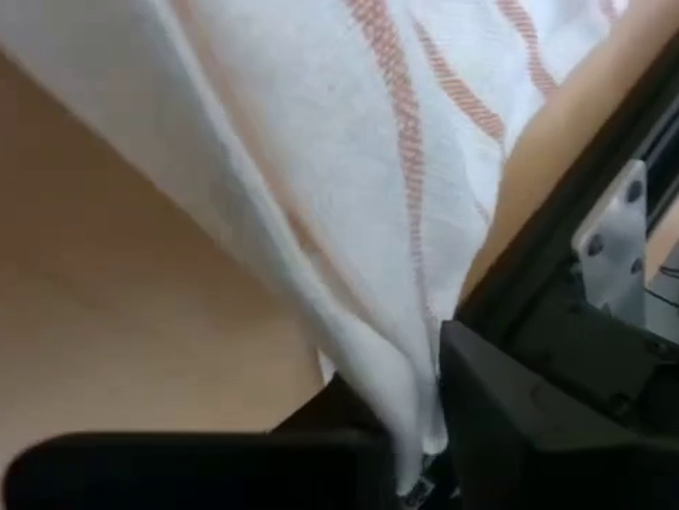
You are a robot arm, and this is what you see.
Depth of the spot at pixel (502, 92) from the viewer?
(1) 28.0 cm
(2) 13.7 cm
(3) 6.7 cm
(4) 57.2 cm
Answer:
(2) 13.7 cm
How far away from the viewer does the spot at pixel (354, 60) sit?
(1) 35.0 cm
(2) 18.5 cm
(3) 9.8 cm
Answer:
(3) 9.8 cm
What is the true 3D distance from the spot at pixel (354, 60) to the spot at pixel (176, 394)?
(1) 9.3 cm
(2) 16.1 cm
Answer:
(1) 9.3 cm
